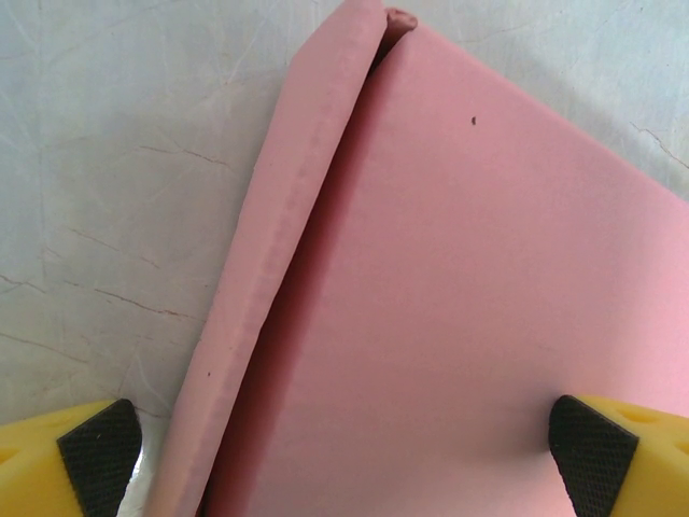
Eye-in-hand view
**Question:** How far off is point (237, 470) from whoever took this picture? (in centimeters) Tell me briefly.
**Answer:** From the viewpoint of this photo, point (237, 470) is 6.9 centimeters away.

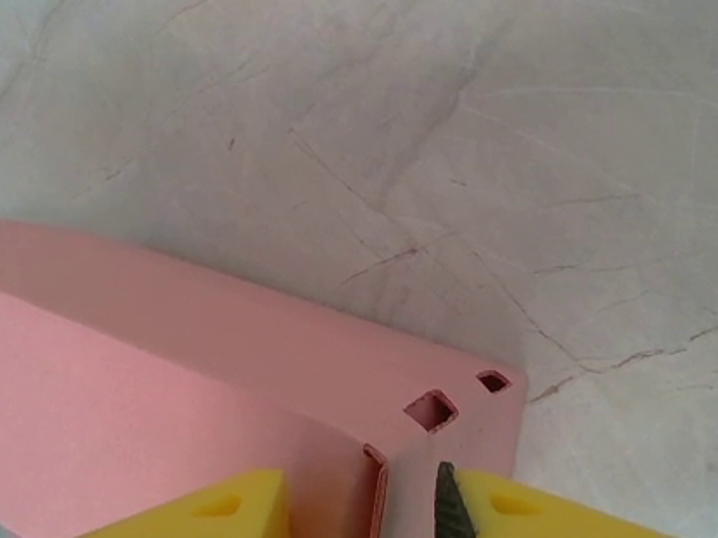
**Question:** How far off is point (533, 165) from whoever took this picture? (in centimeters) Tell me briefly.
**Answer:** From the viewpoint of this photo, point (533, 165) is 18.1 centimeters away.

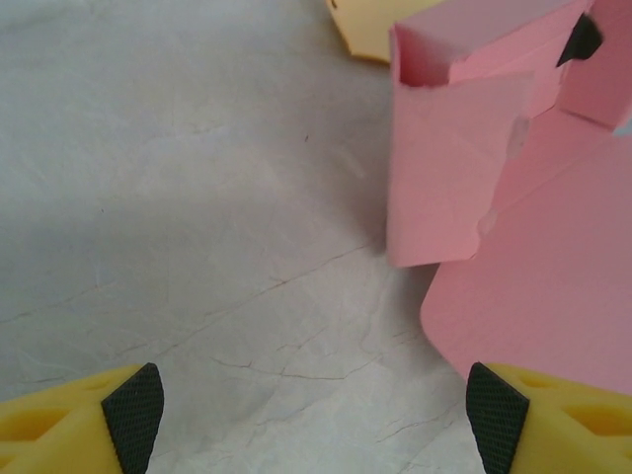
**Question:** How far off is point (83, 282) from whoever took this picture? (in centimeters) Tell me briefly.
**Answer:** From the viewpoint of this photo, point (83, 282) is 13.9 centimeters away.

